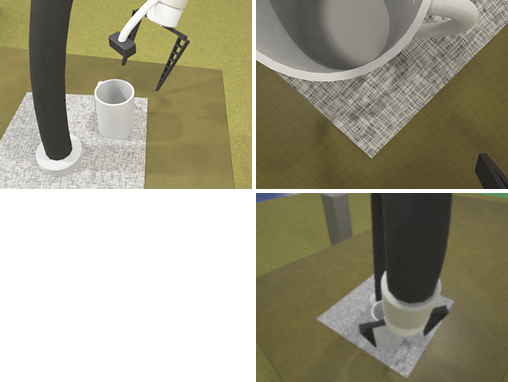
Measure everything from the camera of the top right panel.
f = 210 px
<question>Tell me how far into the scene the surface at x=373, y=159 sits, measured from the camera. [cm] A rough figure will do.</question>
<answer>19</answer>
<question>From the camera's point of view, which is nearer: the surface at x=331, y=59 or the surface at x=476, y=125?</question>
<answer>surface at x=331, y=59</answer>
<question>The mug at x=344, y=29 from the surface at x=331, y=59, distance, in cm? A rough figure will do.</question>
<answer>3</answer>
